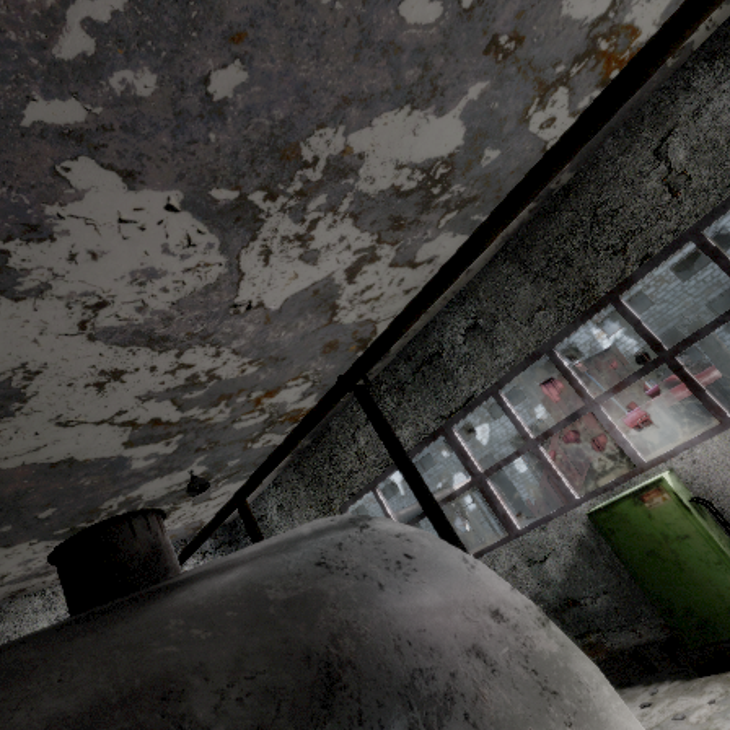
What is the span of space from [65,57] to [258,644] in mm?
3814

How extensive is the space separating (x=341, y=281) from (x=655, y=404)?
373 inches

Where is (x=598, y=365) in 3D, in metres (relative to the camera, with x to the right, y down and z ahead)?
(7.29, 0.01, 17.52)

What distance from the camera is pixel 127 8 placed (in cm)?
331

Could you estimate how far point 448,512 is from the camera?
187 ft

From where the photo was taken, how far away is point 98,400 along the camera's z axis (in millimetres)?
6872

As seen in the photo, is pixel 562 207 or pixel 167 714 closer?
pixel 167 714

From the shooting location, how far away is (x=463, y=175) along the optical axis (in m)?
7.12

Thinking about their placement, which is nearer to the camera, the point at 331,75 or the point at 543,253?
the point at 331,75

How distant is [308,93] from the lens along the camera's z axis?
4675 mm

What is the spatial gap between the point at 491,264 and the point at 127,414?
683 cm

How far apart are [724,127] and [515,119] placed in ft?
9.83

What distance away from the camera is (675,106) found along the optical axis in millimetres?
7850

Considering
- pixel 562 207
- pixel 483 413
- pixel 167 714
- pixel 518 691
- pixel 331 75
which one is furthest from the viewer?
pixel 483 413

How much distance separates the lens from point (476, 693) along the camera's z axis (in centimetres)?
230

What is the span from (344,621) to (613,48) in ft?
23.4

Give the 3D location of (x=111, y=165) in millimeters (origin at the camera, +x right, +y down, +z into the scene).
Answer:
(-2131, -1677, 4150)

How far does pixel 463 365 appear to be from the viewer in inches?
412

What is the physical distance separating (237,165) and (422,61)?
2051 mm

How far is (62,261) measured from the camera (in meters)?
4.66

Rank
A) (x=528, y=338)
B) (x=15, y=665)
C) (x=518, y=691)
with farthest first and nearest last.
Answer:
(x=528, y=338), (x=518, y=691), (x=15, y=665)

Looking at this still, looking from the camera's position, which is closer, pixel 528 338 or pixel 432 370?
pixel 528 338

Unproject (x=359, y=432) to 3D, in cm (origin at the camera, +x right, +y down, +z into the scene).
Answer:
(-20, 160, 1250)
